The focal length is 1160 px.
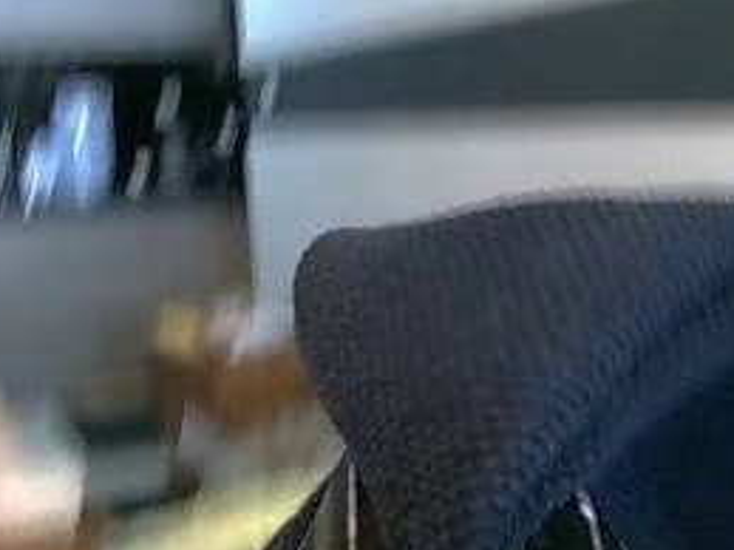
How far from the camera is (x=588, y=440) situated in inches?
2.99

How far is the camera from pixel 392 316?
0.09m

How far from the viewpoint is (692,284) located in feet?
0.28

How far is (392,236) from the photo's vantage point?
107mm

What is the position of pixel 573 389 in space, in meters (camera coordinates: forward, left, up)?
(0.076, -0.014, -0.008)

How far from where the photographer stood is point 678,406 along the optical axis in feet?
0.30

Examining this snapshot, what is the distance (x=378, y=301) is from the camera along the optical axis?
0.10 m

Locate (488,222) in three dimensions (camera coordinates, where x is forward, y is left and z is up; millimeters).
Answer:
(100, -11, 5)

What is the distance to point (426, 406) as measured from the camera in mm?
80

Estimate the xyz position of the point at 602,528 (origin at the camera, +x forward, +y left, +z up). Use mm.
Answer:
(74, -15, -16)

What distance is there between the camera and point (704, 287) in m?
0.09

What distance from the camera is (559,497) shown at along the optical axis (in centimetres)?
7.4
